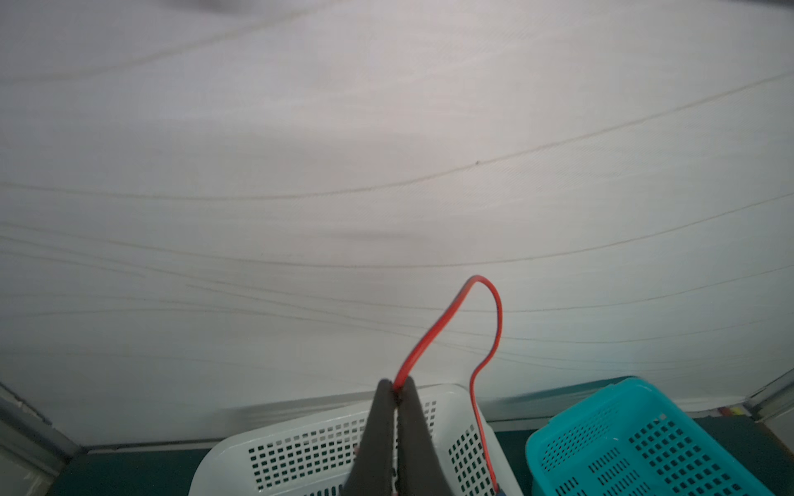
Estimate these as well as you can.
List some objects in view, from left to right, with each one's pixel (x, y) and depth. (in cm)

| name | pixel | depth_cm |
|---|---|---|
| white plastic basket | [313, 455] | 37.9 |
| teal plastic basket | [627, 438] | 45.0 |

